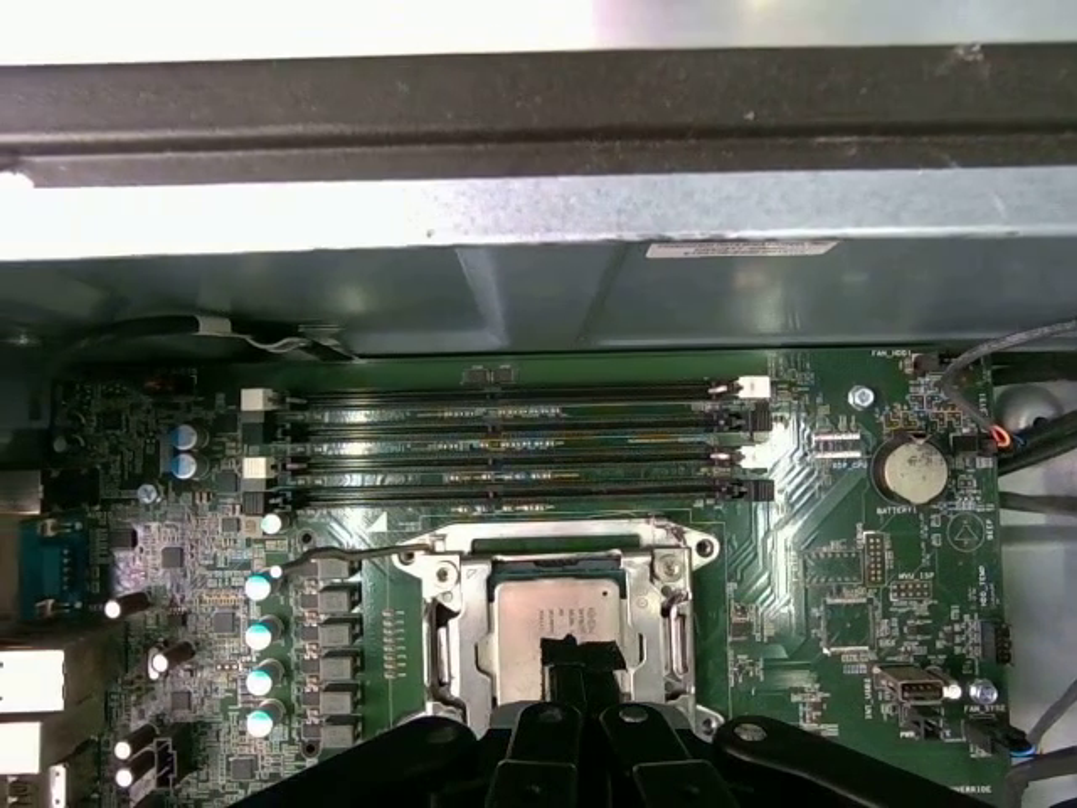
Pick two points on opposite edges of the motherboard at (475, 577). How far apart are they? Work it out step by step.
True size ≈ 30.4 cm
Edge pixels: (20, 580), (1000, 574)
Apparent size = √((1000 − 20)² + (580 − 574)²) = 980 px
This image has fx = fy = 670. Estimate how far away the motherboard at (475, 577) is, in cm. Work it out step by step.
Depth = focal length × true size ÷ apparent size = 670 × 30.4 ÷ 980 = 20.8 cm
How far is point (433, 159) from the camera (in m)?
0.06
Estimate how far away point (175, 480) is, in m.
0.21
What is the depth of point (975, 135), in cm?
6.5
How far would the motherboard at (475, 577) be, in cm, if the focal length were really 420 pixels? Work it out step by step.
Depth = focal length × true size ÷ apparent size = 420 × 30.4 ÷ 980 = 13.0 cm
